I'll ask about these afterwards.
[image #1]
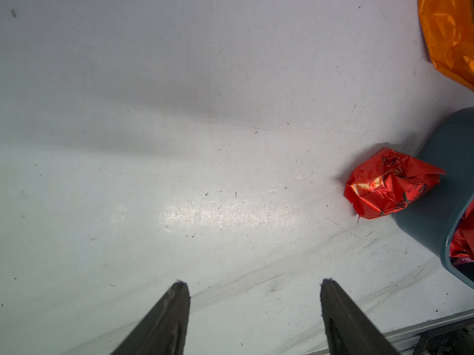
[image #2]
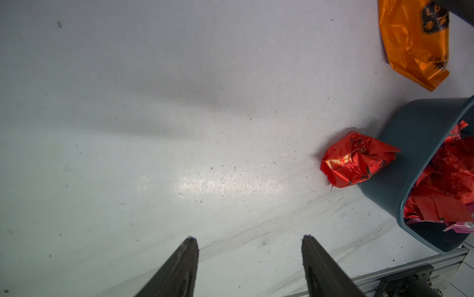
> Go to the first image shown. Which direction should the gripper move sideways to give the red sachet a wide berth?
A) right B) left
B
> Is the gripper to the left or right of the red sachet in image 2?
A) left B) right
A
